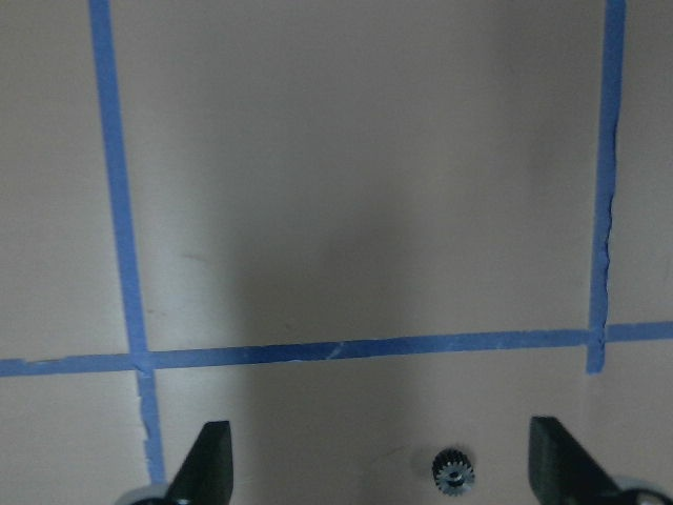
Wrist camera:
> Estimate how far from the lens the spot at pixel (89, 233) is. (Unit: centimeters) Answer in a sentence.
I'd say 25.0 cm.
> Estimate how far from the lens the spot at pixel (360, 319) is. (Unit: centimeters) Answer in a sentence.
I'd say 25.8 cm.
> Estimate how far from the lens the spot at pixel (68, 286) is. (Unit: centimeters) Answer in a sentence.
I'd say 25.5 cm.
